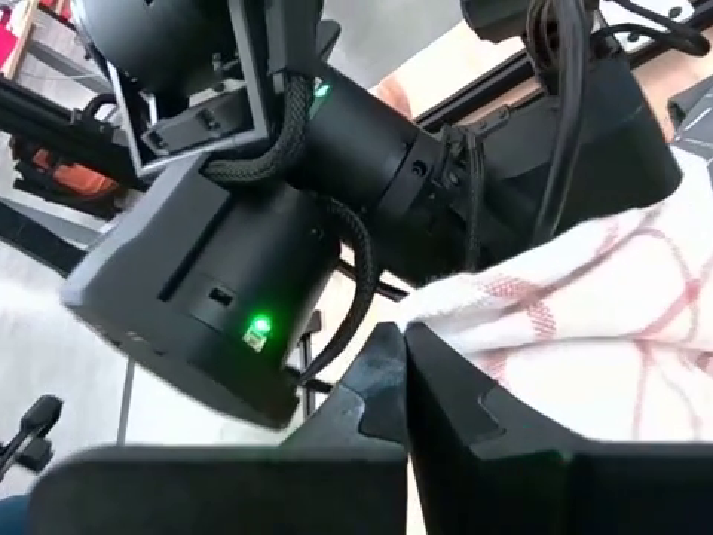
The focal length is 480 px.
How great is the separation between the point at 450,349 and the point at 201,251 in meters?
0.077

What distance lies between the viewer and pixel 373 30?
5.839 ft

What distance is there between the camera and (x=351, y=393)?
7.1 cm

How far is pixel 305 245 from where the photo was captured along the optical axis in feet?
0.493

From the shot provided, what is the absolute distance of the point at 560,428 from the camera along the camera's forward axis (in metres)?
0.063

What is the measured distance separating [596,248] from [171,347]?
12.1cm

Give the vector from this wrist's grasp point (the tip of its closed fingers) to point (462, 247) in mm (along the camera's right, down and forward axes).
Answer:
(28, -26, 64)

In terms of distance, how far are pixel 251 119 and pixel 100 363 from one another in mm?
2548

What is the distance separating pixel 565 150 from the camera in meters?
0.143

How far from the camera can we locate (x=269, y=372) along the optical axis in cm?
14.1

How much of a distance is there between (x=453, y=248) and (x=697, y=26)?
358mm

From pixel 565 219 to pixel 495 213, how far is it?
0.023 m

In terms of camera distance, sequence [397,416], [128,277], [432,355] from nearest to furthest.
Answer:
1. [397,416]
2. [432,355]
3. [128,277]

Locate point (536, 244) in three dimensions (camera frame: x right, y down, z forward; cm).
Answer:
(5.7, -0.7, 15.3)

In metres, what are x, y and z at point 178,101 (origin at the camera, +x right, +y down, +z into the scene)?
(-0.057, -0.053, 0.153)

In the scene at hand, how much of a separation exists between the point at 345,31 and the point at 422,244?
1.951 m

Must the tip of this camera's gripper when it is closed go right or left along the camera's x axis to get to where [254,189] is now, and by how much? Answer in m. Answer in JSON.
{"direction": "left", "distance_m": 0.040}

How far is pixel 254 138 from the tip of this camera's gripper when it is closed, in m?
0.071

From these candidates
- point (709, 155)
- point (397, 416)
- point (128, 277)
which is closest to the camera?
point (397, 416)

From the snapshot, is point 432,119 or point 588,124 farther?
point 432,119

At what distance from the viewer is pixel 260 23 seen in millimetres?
130

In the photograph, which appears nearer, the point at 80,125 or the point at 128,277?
the point at 128,277

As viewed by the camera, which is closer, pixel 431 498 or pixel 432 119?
pixel 431 498

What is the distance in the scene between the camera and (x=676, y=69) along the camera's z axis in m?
0.380

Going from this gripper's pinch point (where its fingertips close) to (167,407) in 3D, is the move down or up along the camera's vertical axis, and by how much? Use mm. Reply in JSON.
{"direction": "down", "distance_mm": 534}

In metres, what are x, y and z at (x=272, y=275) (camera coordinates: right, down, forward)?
(-0.025, 0.002, 0.142)

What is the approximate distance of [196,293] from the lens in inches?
5.06
